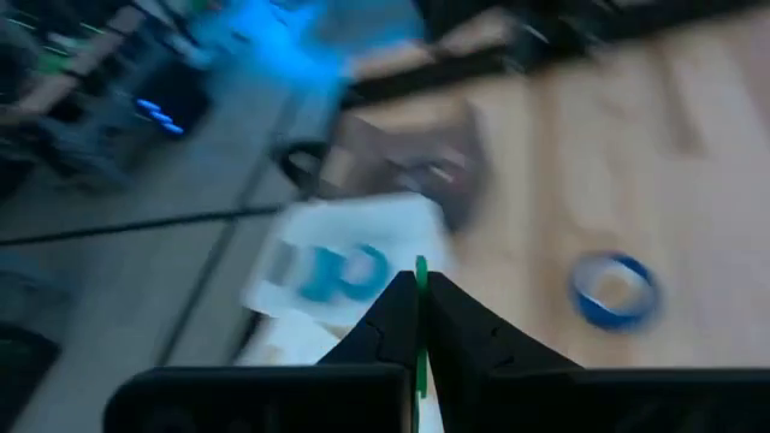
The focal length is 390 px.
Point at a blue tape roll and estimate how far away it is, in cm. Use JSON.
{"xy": [614, 319], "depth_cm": 31.1}
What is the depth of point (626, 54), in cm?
50.7
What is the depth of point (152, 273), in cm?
228.2
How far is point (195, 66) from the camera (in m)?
3.765
